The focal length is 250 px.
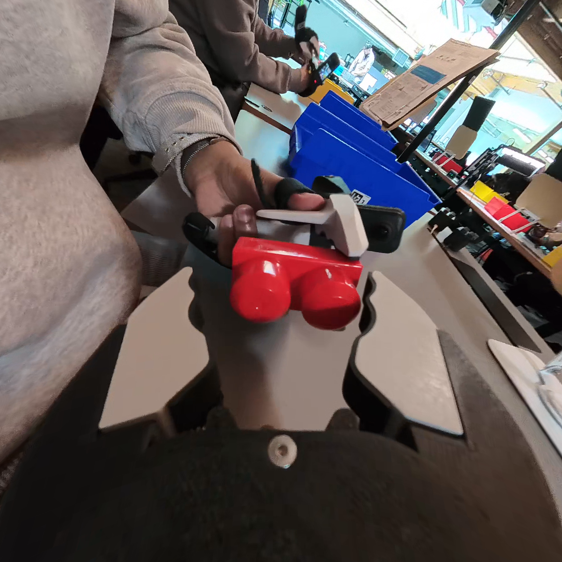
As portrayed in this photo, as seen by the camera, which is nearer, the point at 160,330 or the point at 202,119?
the point at 160,330

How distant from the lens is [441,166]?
7.810 feet

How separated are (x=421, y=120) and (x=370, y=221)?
4276mm

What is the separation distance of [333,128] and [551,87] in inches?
301.12

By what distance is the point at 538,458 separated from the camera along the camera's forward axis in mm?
277

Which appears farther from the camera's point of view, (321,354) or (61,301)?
(321,354)

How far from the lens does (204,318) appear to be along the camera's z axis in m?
0.20

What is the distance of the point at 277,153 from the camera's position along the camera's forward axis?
53.4 centimetres

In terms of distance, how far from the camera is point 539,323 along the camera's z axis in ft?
7.56

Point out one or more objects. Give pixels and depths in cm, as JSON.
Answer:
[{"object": "red block", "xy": [294, 280], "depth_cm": 11.9}]

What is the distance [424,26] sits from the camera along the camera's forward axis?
14.810 feet

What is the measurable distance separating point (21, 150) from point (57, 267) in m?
0.09

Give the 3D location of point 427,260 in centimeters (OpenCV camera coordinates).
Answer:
(32.1, -4.5, 53.3)

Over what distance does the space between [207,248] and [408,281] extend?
1.193 feet

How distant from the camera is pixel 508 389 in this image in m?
0.34

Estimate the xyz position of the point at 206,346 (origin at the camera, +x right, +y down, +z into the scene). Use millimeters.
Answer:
(-24, 21, 79)

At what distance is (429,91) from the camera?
3.304 feet
